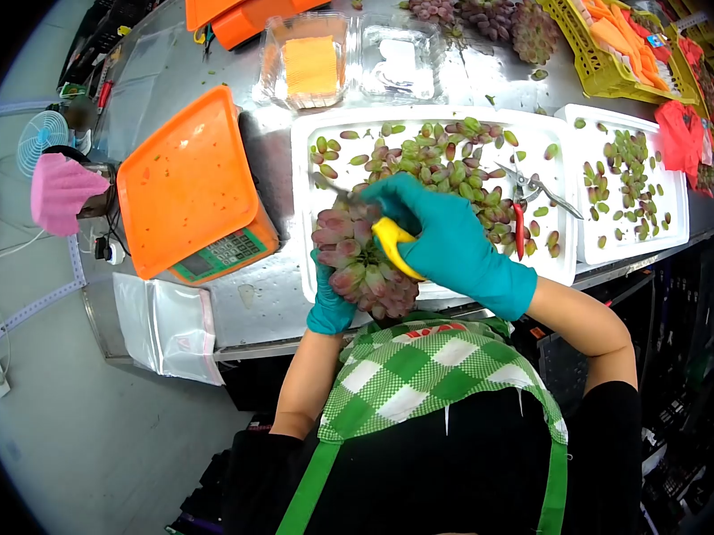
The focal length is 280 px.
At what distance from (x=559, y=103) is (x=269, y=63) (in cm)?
54.8

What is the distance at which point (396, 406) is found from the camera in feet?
0.586

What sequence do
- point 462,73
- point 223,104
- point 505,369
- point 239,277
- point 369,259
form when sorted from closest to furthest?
point 505,369, point 369,259, point 223,104, point 462,73, point 239,277

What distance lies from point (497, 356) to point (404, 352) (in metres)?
0.078

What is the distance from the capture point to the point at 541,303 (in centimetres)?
18.8

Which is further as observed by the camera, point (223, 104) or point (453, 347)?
point (223, 104)

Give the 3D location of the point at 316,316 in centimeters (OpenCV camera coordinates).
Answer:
(-5.1, 6.0, 33.8)

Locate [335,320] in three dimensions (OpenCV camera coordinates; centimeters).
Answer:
(-2.7, 6.5, 33.5)

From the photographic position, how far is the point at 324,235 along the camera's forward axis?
0.819 feet

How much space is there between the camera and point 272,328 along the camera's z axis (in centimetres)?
51.0

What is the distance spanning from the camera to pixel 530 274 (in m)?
0.194

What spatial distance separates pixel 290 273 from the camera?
473 millimetres

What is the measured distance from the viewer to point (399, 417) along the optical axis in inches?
6.55

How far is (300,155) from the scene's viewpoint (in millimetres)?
392

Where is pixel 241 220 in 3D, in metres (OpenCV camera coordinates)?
(-0.160, -0.065, 0.352)

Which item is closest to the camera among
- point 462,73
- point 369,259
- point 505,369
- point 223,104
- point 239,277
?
point 505,369

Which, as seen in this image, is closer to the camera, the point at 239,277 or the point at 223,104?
the point at 223,104

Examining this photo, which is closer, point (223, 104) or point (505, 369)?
point (505, 369)

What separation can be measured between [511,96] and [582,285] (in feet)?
1.259

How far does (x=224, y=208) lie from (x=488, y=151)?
16.32 inches

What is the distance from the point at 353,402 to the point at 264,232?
312 millimetres

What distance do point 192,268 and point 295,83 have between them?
0.372 meters

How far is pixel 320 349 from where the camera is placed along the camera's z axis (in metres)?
0.343
